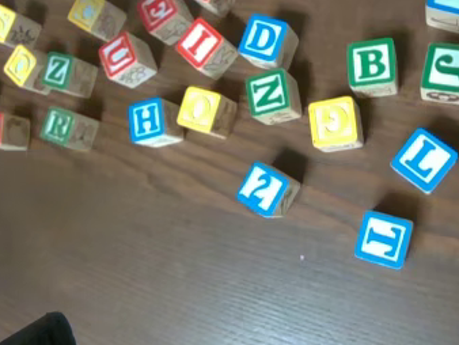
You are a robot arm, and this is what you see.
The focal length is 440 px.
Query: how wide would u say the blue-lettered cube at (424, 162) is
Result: 0.029 m, roughly.
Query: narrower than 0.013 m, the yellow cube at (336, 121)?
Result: No
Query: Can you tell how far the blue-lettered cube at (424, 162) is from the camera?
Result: The blue-lettered cube at (424, 162) sits about 0.271 m away.
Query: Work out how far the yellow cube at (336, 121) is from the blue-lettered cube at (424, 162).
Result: The distance is about 0.062 m.
